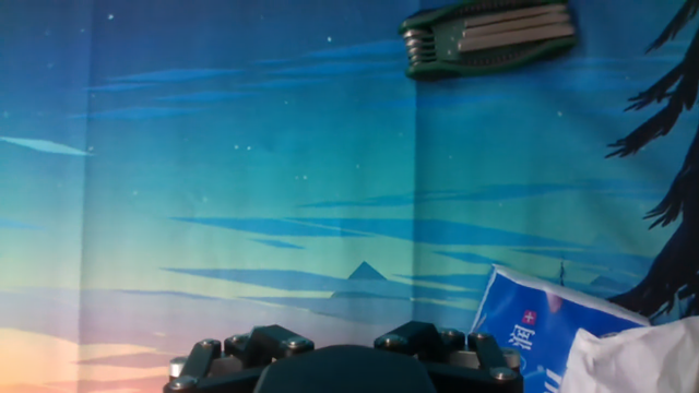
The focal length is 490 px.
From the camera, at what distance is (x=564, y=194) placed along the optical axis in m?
0.327

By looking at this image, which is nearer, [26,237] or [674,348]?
[674,348]

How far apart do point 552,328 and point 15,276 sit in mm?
338

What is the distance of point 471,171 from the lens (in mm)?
326

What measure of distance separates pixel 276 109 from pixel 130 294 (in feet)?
0.506

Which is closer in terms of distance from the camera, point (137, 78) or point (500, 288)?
point (500, 288)

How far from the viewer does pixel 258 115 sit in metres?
0.325

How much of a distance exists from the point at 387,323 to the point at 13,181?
0.857ft

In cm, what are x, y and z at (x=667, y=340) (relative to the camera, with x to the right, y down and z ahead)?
(18.4, 8.6, 28.8)

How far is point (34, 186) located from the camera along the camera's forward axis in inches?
12.72

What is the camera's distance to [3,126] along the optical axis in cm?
32.3

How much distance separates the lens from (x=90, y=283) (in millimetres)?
324

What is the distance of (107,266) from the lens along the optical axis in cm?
32.4

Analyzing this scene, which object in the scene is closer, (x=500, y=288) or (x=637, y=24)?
(x=500, y=288)

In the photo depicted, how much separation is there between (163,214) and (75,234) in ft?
0.190

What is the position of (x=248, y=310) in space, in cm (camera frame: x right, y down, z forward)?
(-6.9, 7.8, 32.5)

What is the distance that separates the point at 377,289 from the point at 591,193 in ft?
0.509

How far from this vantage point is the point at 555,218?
1.073 feet

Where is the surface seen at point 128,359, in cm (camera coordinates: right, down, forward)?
(-14.7, 11.0, 32.4)

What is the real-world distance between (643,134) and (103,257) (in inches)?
14.35

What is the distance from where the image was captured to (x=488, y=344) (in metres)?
0.145
